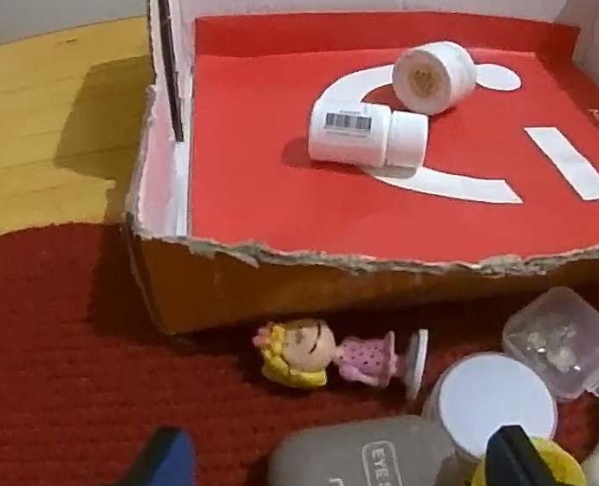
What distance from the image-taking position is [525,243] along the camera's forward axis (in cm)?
19.1

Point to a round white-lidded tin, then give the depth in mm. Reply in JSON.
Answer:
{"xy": [499, 404], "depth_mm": 139}

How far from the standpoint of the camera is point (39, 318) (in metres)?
0.174

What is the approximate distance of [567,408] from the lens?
0.148m

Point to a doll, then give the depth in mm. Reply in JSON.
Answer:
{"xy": [330, 356], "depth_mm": 149}

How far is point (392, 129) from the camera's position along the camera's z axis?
0.213 meters

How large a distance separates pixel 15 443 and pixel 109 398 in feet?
0.115

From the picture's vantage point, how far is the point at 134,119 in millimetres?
276

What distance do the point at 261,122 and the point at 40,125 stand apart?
0.132 meters

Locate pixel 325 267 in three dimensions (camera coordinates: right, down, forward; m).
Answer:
(0.006, 0.006, 0.133)

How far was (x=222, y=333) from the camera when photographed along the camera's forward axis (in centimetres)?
17.1

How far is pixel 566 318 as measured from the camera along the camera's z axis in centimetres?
15.7

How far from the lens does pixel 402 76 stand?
0.257m

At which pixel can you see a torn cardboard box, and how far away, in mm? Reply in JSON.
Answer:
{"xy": [426, 269], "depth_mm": 132}

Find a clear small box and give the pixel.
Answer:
[564,347]

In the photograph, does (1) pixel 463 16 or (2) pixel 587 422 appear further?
(1) pixel 463 16

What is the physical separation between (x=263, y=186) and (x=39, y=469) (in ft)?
0.452

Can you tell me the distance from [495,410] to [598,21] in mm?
306

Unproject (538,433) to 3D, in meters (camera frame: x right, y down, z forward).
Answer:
(0.067, 0.053, 0.132)

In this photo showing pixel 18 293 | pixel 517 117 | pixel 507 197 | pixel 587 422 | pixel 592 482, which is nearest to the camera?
pixel 592 482

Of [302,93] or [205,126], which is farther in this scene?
[302,93]
